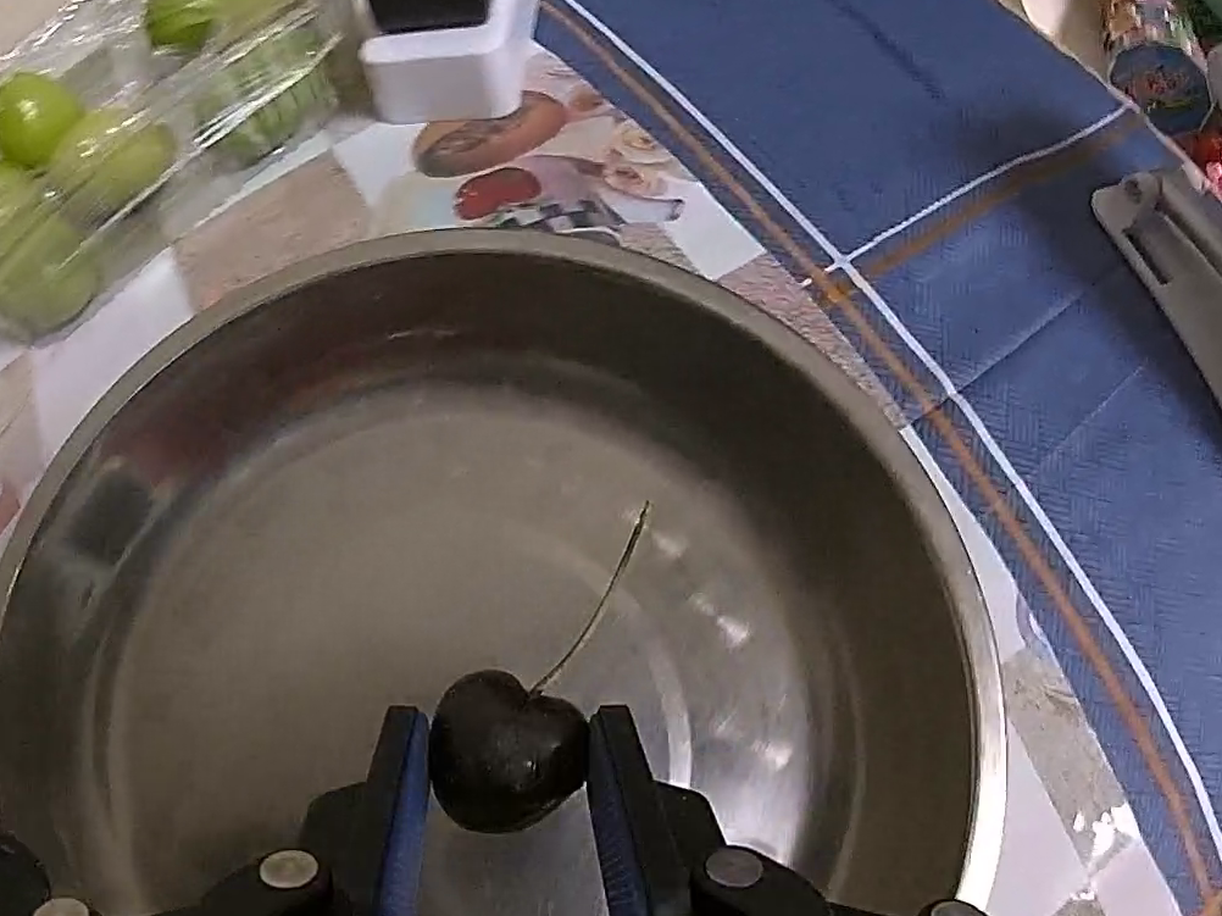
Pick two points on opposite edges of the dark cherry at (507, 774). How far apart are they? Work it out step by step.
True size ≈ 2.6 cm
Edges: (507, 673), (507, 831)
Size in the image = 831 − 673 = 158 px
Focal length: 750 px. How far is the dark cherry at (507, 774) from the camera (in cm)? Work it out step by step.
Depth = focal length × true size / size in the image = 750 × 2.6 / 158 = 12.3 cm
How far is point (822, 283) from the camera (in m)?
0.181
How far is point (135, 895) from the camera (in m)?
0.160
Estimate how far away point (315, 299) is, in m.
0.173
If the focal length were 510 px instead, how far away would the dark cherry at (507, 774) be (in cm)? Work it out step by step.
Depth = focal length × true size / size in the image = 510 × 2.6 / 158 = 8.4 cm
